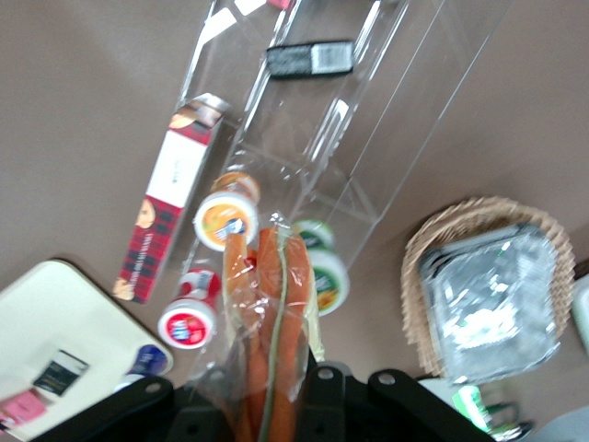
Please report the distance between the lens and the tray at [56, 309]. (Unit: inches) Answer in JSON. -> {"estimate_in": 22.2}
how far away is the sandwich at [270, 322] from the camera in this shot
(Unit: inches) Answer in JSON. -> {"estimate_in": 5.0}
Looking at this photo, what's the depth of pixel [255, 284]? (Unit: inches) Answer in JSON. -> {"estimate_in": 5.8}
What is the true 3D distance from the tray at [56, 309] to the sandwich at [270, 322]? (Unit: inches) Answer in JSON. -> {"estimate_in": 23.1}
